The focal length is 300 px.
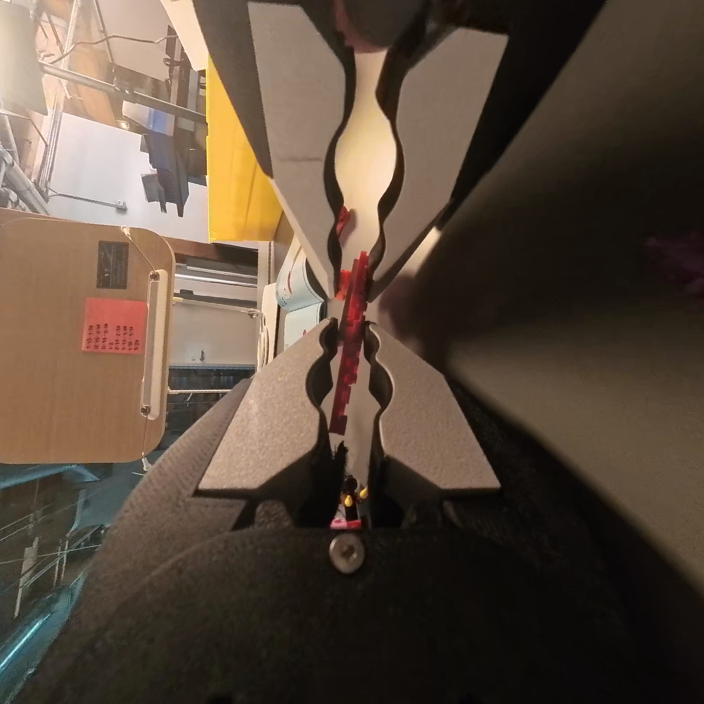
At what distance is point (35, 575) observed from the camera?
3939 millimetres

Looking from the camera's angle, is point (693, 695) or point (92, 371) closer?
point (693, 695)

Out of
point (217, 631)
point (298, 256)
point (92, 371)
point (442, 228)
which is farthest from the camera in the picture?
point (92, 371)

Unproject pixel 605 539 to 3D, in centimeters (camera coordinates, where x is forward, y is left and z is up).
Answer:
(6.9, -5.9, -4.4)

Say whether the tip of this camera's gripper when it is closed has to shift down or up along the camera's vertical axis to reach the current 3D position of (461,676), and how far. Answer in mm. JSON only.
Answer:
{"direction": "down", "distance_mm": 57}

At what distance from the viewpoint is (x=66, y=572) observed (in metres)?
4.429

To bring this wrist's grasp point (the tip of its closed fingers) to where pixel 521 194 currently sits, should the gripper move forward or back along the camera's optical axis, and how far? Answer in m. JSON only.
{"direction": "back", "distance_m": 0.059}

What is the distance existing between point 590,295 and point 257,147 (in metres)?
0.107

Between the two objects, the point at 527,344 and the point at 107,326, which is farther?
the point at 107,326

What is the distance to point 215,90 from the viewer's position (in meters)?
0.273

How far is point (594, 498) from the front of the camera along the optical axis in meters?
0.071

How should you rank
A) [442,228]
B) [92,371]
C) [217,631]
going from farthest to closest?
1. [92,371]
2. [442,228]
3. [217,631]

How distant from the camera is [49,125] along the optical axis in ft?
12.853

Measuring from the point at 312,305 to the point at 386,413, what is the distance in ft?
0.683

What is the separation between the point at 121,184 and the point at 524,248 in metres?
6.034

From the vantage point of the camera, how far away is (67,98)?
14.027ft

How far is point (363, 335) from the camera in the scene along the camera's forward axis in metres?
0.135

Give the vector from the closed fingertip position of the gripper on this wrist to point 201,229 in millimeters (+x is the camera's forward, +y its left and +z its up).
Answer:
(4291, 2265, 1824)

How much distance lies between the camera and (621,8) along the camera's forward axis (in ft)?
0.235

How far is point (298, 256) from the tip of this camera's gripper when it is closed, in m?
0.148

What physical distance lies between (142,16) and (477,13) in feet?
22.228

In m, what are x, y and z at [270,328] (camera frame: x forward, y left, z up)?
(0.475, 0.131, 0.037)

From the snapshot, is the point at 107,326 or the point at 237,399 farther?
the point at 107,326

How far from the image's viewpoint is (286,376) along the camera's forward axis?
0.096 m

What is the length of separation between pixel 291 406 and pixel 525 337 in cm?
7.3

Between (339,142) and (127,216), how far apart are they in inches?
219.46

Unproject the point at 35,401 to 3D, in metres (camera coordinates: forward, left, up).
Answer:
(0.410, 0.440, -0.068)
